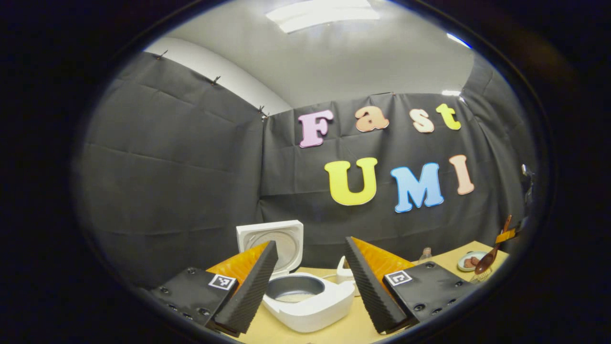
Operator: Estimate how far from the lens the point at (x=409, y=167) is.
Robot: Its depth is about 812 mm.
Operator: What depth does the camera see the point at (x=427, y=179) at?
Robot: It's 736 mm away.
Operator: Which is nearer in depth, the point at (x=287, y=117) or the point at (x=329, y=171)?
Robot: Looks like the point at (x=329, y=171).
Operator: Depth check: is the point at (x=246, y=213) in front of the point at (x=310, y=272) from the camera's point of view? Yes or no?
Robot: No.
